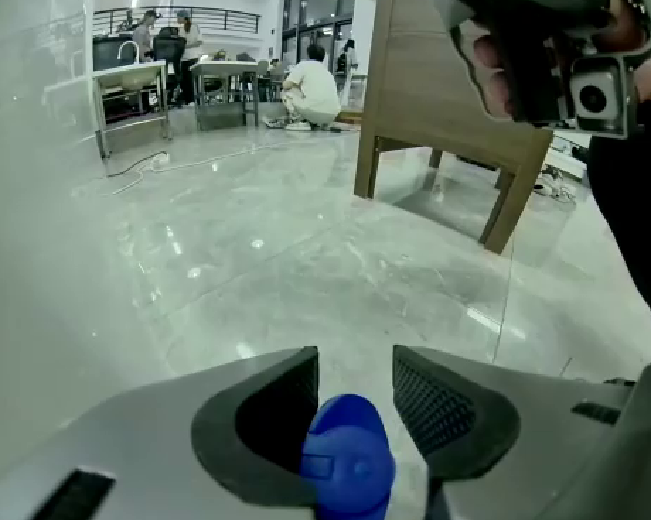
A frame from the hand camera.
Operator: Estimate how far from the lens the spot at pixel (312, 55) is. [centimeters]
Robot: about 198.6 centimeters
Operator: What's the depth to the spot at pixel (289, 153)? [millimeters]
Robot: about 1146 millimeters
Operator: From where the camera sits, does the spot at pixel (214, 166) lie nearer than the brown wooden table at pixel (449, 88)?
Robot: no
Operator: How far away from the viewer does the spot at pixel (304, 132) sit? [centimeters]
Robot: about 200.5 centimeters
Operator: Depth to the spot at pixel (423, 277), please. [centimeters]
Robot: about 37.4 centimeters
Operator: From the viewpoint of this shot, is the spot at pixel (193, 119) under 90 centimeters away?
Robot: no
